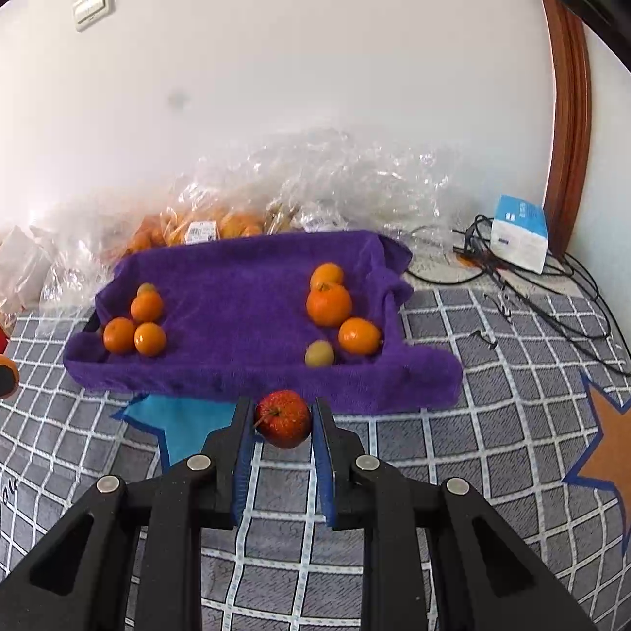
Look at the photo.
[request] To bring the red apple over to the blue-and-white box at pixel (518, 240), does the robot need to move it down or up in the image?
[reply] Up
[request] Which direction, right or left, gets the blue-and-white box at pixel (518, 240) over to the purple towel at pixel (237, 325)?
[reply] Left
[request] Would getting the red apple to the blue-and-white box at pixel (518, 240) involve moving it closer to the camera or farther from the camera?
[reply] Farther
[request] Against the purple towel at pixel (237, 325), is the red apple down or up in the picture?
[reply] Down
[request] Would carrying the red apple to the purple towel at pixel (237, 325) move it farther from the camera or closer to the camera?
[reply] Farther
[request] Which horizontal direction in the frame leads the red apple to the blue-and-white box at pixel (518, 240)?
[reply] Right
